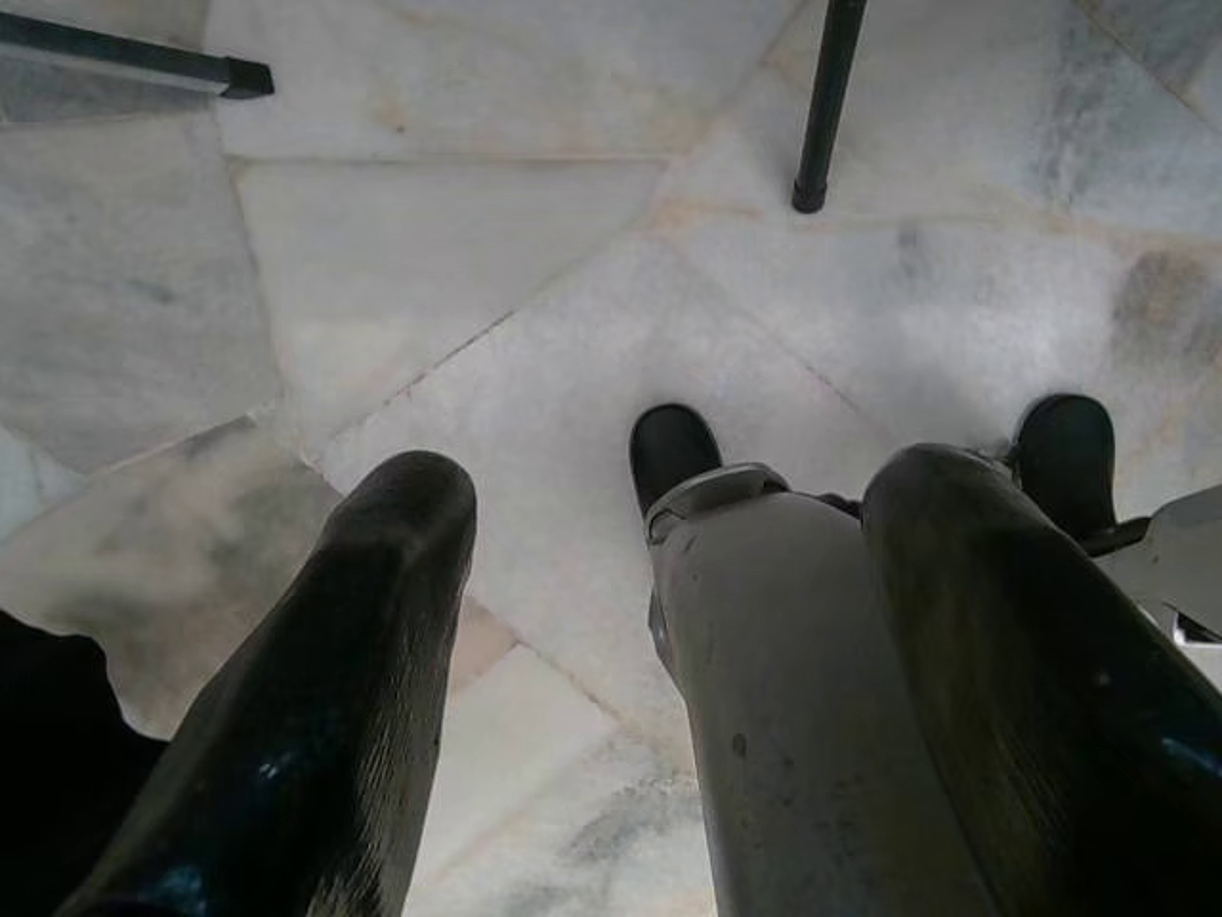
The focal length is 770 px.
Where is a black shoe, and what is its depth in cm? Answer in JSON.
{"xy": [673, 449], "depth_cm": 56.2}
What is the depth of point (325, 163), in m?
0.573
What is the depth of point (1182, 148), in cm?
55.3
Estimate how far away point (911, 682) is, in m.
0.078
